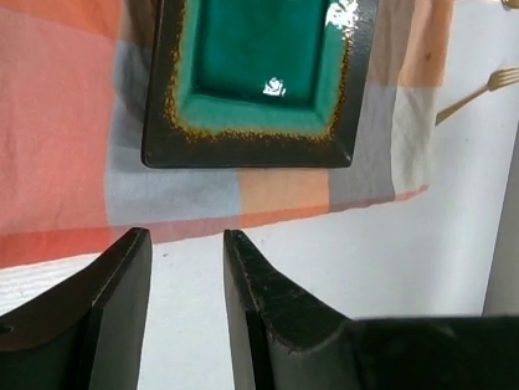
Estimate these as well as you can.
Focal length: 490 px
gripper tip distance to the cloth located at (19, 170): 12.2 cm
